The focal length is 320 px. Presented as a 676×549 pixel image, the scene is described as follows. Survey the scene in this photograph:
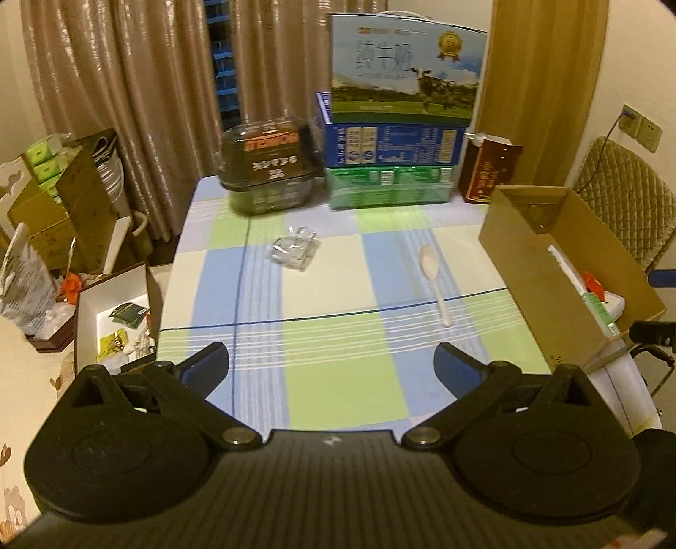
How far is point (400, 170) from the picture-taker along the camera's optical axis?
579 millimetres

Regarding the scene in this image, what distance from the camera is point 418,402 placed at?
14.34 inches

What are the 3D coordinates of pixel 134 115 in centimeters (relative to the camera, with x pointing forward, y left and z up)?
(116.0, 93.9, 73.3)

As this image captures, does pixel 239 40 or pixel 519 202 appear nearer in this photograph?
pixel 519 202

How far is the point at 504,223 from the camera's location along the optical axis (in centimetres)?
47.5

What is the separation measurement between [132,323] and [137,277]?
0.126 metres

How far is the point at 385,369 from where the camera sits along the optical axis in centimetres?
40.0

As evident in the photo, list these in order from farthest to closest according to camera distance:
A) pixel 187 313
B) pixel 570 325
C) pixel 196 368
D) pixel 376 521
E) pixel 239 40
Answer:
pixel 239 40 → pixel 187 313 → pixel 570 325 → pixel 196 368 → pixel 376 521

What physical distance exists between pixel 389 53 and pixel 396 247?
33.8 cm

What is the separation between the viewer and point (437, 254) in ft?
1.796

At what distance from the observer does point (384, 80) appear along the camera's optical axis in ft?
1.472

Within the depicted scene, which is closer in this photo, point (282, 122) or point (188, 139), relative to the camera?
point (282, 122)

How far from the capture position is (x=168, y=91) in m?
1.166

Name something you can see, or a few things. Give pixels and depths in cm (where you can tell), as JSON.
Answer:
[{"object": "open cardboard box", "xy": [545, 274], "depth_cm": 38.2}, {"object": "red box", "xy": [488, 175], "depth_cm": 59.0}, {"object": "white plastic spoon", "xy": [434, 278], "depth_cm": 50.7}, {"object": "crumpled clear plastic packet", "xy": [294, 252]}, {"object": "open white box", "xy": [117, 322], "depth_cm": 71.7}, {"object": "checked tablecloth", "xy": [330, 400], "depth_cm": 37.0}]

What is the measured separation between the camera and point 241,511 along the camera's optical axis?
39mm

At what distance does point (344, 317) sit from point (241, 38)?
4.219 ft

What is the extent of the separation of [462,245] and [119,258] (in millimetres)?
1188

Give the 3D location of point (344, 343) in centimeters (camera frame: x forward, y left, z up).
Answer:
(42.9, -1.7, -10.3)
